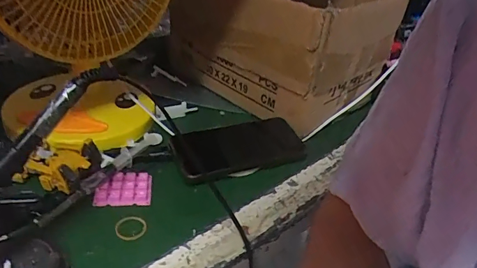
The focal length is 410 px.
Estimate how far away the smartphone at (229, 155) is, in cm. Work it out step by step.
Edge pixels: (177, 164), (297, 136)
Actual size parallel to the image plane ~ 15.6 cm
Apparent size = sqrt((297 - 177)**2 + (164 - 136)**2) = 123 px
Distance = focal length * actual size / apparent size = 410 * 15.6 / 123 = 52.0 cm
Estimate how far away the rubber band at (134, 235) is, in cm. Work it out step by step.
Edge pixels: (114, 228), (147, 228)
Actual size parallel to the image plane ~ 3.3 cm
Apparent size = 147 - 114 = 33 px
Distance = focal length * actual size / apparent size = 410 * 3.3 / 33 = 41.0 cm
